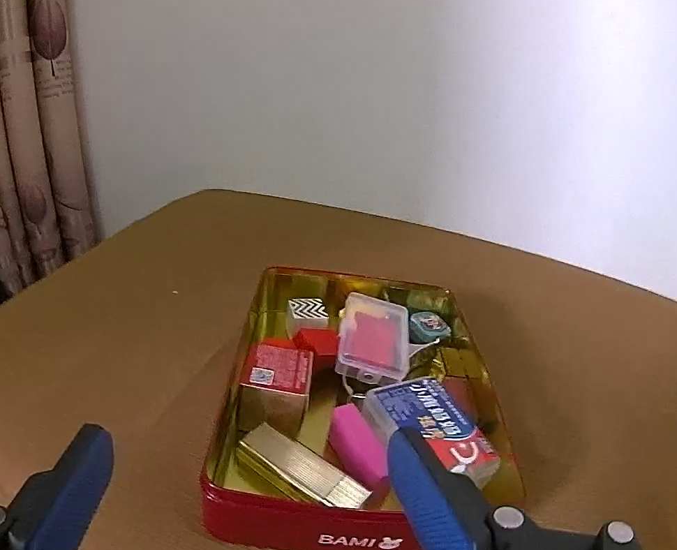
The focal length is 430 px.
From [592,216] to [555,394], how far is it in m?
0.359

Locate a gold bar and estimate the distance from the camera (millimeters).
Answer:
(297, 467), 241 millimeters

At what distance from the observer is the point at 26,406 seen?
280 millimetres

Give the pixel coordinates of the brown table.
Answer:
(89, 357)

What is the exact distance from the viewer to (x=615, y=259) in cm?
62.2

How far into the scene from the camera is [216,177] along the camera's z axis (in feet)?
2.510

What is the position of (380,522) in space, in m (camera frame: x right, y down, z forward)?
(0.026, 0.125, 0.194)

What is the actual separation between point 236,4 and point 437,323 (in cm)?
59.3

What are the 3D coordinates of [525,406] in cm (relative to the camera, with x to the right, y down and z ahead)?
(18.4, 12.0, 37.2)

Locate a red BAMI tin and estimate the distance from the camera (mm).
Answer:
[313,533], 201 mm

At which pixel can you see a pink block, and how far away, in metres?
(358,446), 0.265 metres

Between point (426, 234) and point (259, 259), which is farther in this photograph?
point (426, 234)

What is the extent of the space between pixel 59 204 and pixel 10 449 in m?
0.715

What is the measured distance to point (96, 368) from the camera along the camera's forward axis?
33.5 centimetres

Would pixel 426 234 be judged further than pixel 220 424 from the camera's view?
Yes

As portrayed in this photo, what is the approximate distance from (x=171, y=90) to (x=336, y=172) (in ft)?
1.136

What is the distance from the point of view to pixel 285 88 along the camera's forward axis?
65.7 cm

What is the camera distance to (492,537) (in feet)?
0.235

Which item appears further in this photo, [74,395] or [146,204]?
[146,204]

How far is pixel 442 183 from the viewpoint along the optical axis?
2.175ft

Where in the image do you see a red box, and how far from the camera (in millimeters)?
[280, 373], 283 millimeters

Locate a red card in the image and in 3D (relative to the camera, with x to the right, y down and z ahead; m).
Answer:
(373,347), at (0.027, 0.056, 0.330)

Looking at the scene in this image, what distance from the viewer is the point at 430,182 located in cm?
66.8
